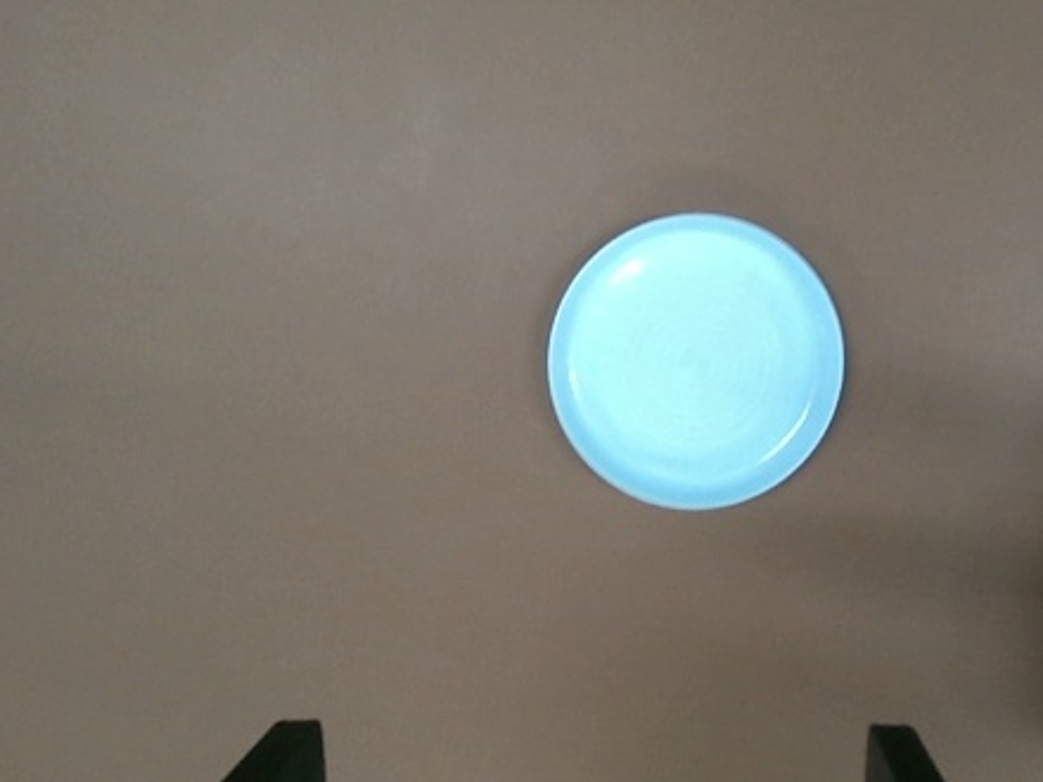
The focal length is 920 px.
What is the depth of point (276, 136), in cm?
58.6
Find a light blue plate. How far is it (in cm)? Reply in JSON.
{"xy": [695, 337], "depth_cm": 59.0}
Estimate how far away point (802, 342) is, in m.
0.585
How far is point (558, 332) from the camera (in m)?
0.581
